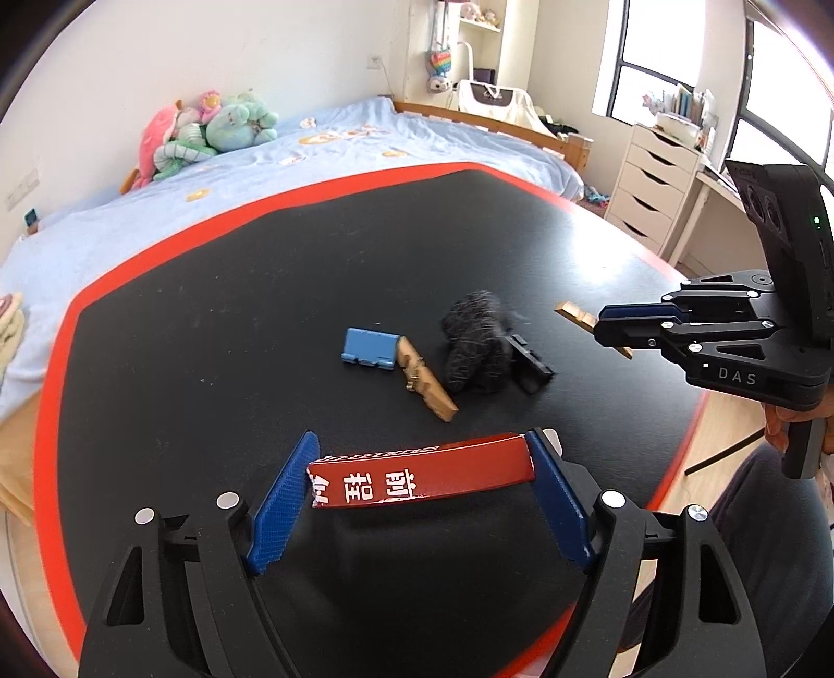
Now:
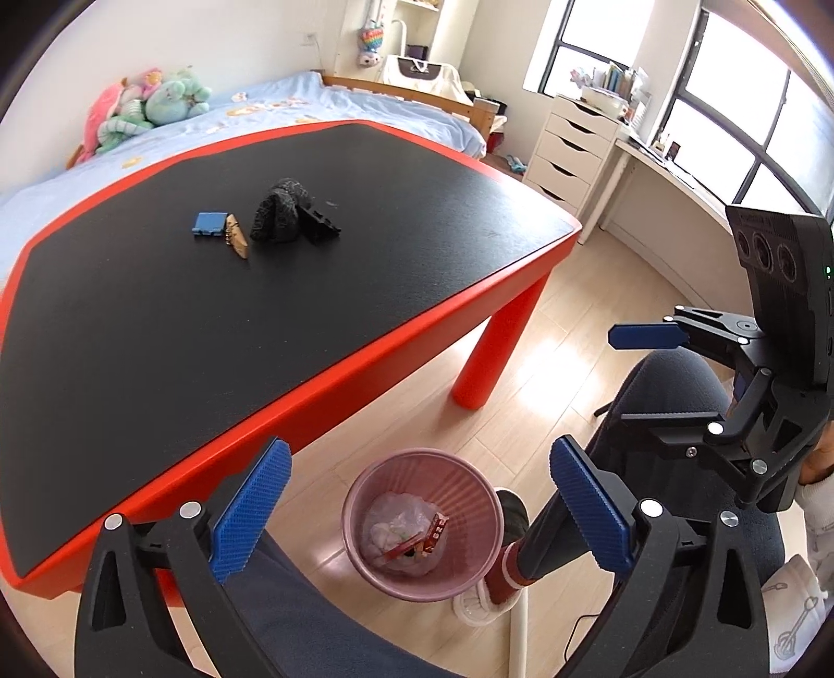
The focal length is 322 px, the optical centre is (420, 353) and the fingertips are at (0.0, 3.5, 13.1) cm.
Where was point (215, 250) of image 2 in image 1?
[386, 394]
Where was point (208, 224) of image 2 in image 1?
[368, 350]
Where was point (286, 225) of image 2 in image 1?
[501, 375]
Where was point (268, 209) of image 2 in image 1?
[480, 355]
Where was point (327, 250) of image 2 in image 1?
[549, 405]
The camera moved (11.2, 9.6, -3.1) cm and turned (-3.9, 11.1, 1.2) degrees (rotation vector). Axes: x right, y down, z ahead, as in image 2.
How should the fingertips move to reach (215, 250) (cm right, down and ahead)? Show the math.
Match in image 1: (386, 394)
Lens distortion: too large to triangulate
Estimated depth ≈ 20.7 cm
Right of the camera ≈ -16.2 cm
Down from the camera ≈ -8.2 cm
From the fingertips = (right, down, depth) − fingertips = (-16.2, -8.2, 20.7) − (0.0, 3.5, 13.1) = (-16.2, -11.7, 7.6) cm
Between the fingers? no
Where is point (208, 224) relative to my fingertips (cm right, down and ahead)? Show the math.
Match in image 1: (368, 350)
Lens distortion: too large to triangulate
Estimated depth ≈ 21.3 cm
Right of the camera ≈ -18.0 cm
Down from the camera ≈ -10.9 cm
From the fingertips = (right, down, depth) − fingertips = (-18.0, -10.9, 21.3) − (0.0, 3.5, 13.1) = (-18.0, -14.4, 8.2) cm
Between the fingers? no
